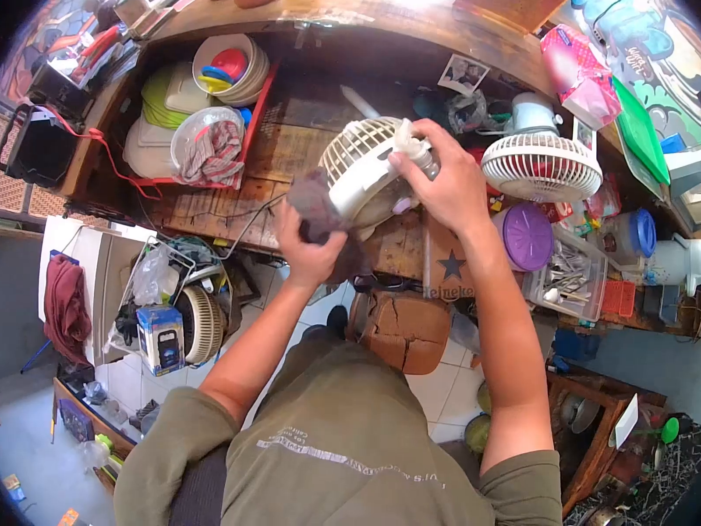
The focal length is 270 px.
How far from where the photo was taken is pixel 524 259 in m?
0.463

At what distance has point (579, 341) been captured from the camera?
1.219m

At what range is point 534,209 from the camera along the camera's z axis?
0.479 metres

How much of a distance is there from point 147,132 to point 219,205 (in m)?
0.254

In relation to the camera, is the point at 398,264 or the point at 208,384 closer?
the point at 208,384

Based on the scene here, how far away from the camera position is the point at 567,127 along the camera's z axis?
1.046 feet

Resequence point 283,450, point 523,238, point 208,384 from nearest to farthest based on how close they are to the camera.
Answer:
point 283,450 < point 208,384 < point 523,238

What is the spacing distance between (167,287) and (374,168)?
2.238 ft

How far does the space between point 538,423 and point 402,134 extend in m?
0.378

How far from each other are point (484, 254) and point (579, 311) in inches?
23.65

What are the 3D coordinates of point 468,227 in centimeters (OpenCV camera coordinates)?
(13.2, -4.0, 28.1)

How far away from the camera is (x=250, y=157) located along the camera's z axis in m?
0.563

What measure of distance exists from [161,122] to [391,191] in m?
0.508

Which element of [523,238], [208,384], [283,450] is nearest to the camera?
[283,450]

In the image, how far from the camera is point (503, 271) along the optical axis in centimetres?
27.5

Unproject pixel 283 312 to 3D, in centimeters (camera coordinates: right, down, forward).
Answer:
(-9.6, 7.0, 37.0)

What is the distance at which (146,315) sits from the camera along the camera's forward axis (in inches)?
22.34

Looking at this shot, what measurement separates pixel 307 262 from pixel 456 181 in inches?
8.36

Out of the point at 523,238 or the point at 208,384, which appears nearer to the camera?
the point at 208,384

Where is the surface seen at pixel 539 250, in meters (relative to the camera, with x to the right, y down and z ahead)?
(0.398, -0.029, 0.467)

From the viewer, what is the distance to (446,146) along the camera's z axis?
10.83 inches

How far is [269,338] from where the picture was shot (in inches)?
14.19

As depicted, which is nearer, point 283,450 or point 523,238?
point 283,450
